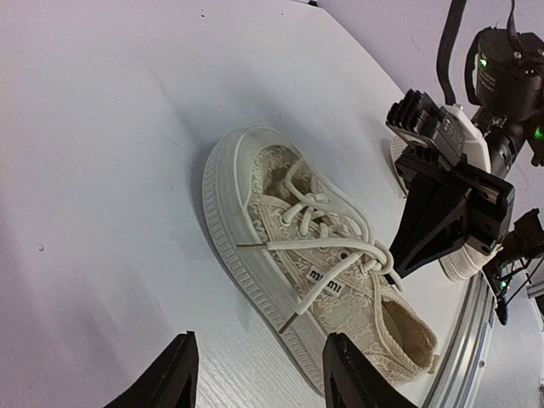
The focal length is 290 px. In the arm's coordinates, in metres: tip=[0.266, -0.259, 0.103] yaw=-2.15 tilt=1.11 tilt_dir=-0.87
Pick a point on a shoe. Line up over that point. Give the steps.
Shoe: pixel (297, 246)
Where the gripper would land: (188, 352)
Error right in the picture ≈ 0.050 m
Error up in the picture ≈ 0.068 m
Picture right, in the arm's axes = (cos(yaw), sin(yaw)) = (cos(-2.15), sin(-2.15)) = (-0.547, -0.837)
Picture up, in the arm's axes = (-sin(yaw), cos(yaw)) = (0.837, -0.547)
Move = error right × picture right + error up × picture up = 0.050 × (-0.547, -0.837) + 0.068 × (0.837, -0.547) = (0.030, -0.079) m
New position = tip + move = (0.266, -0.259) + (0.030, -0.079) = (0.296, -0.338) m
Length of the move = √(0.030² + (-0.079)²) = 0.085 m
Already lined up (within 0.02 m)? 0.085 ≥ 0.02, so no
